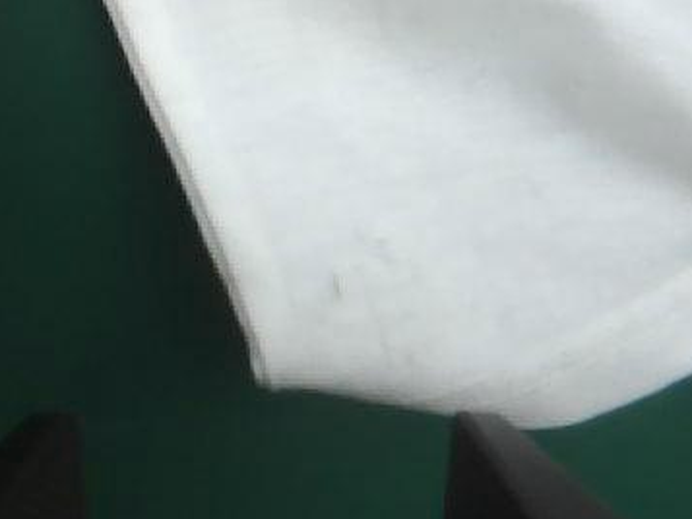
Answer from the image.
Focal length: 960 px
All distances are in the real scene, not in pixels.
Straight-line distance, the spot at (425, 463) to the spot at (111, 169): 77 mm.
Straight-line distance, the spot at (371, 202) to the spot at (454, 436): 45 mm.
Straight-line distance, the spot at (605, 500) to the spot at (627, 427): 16 mm.
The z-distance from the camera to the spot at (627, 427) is 178 mm.
